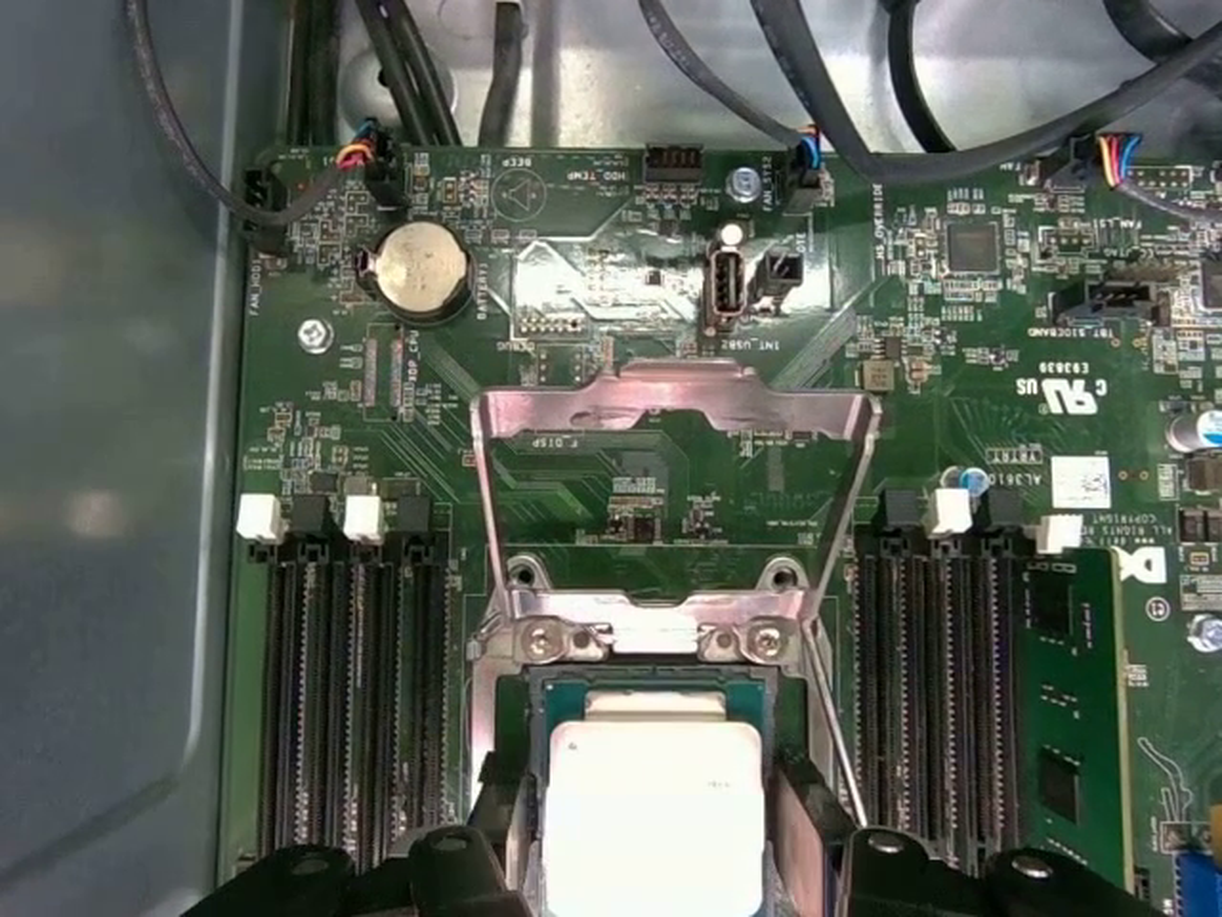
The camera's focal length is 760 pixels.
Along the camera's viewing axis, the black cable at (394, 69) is 182 mm out.
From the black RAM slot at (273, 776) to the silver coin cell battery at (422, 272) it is 110 mm.
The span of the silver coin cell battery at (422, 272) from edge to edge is 23 mm.
